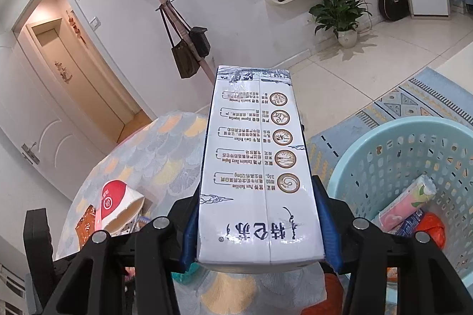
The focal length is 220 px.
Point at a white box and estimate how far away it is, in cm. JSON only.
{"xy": [258, 224], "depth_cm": 8.5}
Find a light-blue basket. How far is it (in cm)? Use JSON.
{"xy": [382, 163], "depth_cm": 32.9}
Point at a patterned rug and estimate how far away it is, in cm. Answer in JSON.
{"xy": [427, 93], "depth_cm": 59.0}
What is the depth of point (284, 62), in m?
1.889
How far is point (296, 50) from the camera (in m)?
1.863
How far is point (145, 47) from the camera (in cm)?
148.4
